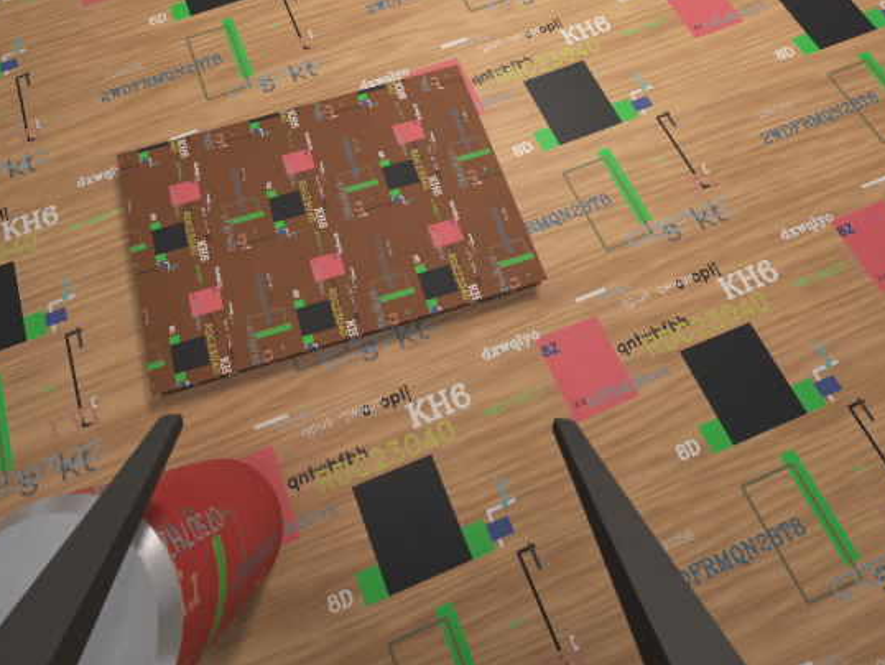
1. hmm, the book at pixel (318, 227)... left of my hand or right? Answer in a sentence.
For alignment with the book at pixel (318, 227), the direction of travel is left.
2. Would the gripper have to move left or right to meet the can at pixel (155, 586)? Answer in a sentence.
Measured against the claw, the can at pixel (155, 586) lies left.
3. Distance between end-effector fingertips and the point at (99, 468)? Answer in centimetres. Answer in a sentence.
From the fingertips, the distance to the point at (99, 468) comes to 19.5 cm.
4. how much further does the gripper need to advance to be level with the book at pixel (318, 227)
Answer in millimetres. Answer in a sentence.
Along the gripper's pointing direction, the book at pixel (318, 227) lies ahead of the fingertips by 156 mm.
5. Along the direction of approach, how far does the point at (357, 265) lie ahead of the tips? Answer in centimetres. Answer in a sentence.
Along where the gripper points, the separation between its tips and the point at (357, 265) is 13.9 cm.
